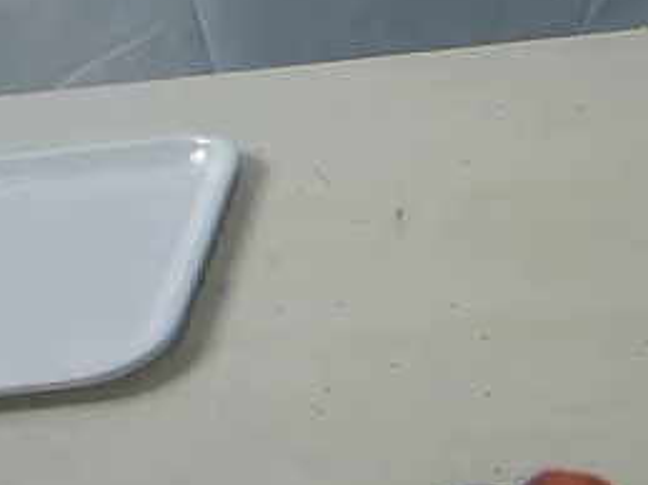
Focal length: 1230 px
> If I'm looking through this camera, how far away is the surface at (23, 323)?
Approx. 49.4 cm.
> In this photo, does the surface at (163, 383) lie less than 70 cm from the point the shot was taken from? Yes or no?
Yes.
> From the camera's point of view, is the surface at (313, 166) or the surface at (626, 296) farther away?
The surface at (313, 166).
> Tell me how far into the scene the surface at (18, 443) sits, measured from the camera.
Approx. 43.3 cm.
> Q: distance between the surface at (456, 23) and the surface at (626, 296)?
Approx. 33.7 cm.
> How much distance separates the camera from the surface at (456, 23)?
Approx. 73.5 cm.
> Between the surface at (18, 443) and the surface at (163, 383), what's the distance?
Approx. 5.0 cm.
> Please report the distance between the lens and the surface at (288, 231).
Approx. 52.0 cm.
